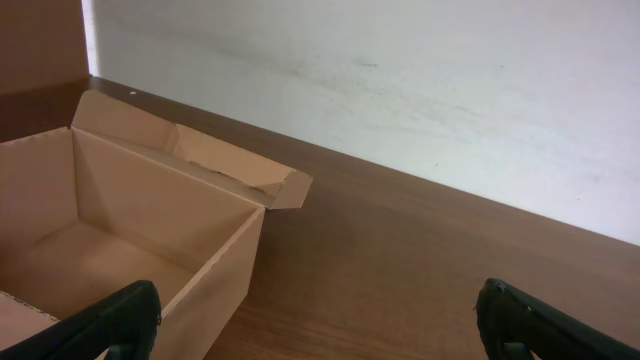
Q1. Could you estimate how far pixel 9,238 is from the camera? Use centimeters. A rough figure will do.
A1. around 26 centimeters

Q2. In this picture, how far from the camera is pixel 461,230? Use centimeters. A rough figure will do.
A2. around 50 centimeters

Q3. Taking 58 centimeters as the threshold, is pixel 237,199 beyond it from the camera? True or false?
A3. false

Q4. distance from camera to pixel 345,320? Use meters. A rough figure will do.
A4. around 0.30 meters

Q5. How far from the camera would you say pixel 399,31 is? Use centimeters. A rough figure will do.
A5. around 52 centimeters

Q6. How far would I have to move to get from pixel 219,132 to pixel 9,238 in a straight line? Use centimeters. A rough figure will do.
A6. around 35 centimeters

